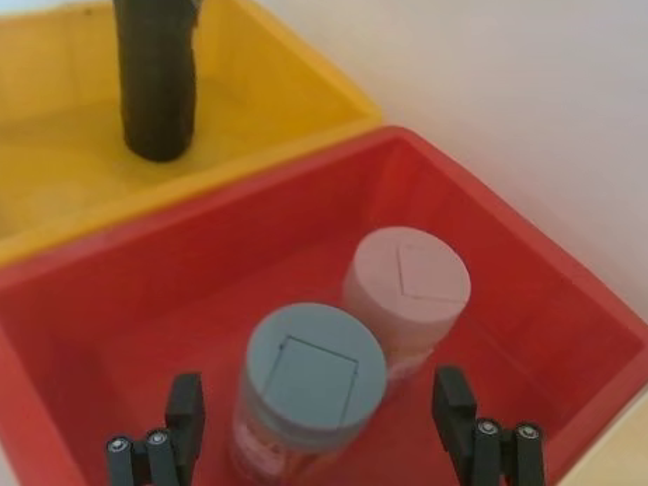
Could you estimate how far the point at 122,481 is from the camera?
132 mm

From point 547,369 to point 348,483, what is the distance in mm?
122

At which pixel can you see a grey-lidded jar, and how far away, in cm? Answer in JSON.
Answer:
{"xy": [312, 376], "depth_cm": 18.4}

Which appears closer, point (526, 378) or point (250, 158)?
point (250, 158)

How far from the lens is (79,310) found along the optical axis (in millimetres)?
230

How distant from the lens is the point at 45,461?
160mm

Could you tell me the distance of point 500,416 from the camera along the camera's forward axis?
0.284m

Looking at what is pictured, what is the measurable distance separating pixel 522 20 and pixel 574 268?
0.438 feet

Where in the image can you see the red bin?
(25, 345)

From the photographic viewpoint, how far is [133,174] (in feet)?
1.107

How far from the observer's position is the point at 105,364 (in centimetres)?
25.3

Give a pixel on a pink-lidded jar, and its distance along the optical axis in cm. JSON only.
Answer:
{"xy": [408, 294], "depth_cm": 21.9}

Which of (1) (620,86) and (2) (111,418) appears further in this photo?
(1) (620,86)

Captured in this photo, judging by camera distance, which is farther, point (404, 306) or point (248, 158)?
point (248, 158)

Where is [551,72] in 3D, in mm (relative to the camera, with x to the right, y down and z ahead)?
(119, -90, 298)

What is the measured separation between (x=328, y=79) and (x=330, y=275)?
0.116m

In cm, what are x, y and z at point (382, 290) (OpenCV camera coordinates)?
(2.2, 1.9, 21.8)

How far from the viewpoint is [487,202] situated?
0.289 meters

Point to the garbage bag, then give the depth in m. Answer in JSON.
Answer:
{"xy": [160, 38], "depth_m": 0.290}

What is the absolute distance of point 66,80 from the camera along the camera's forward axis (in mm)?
347

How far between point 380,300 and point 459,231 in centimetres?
10.4
